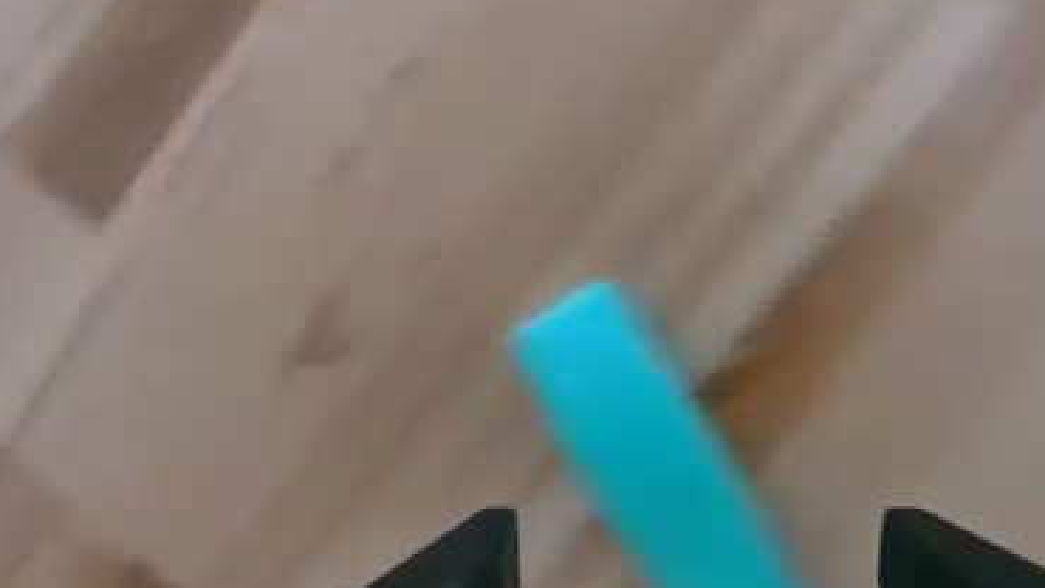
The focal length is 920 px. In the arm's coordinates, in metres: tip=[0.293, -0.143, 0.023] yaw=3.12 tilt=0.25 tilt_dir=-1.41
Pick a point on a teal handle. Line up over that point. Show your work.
Teal handle: at (656, 467)
Spot straight below the gripper: (704, 499)
Offset right in the picture ≈ -0.007 m
Offset up in the picture ≈ 0.005 m
Picture right, in the arm's axes = (cos(yaw), sin(yaw)) = (cos(3.12), sin(3.12)) = (-1.000, 0.022)
Picture up, in the arm's axes = (-sin(yaw), cos(yaw)) = (-0.022, -1.000)
Move = offset right × picture right + offset up × picture up = -0.007 × (-1.000, 0.022) + 0.005 × (-0.022, -1.000) = (0.007, -0.005) m
Target = tip + move = (0.293, -0.143) + (0.007, -0.005) = (0.300, -0.148) m
Length of the move = √(0.007² + (-0.005)²) = 0.009 m
Already lined up (within 0.02 m)? 0.009 < 0.02, so yes
